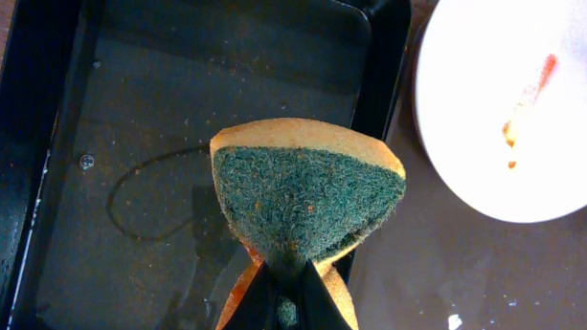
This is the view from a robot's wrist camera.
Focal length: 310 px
(1) So how far away from us is the spot at pixel (x=200, y=314) in this picture, in meters?
Solution: about 0.200 m
(2) Is there a black tray in this image?
Solution: yes
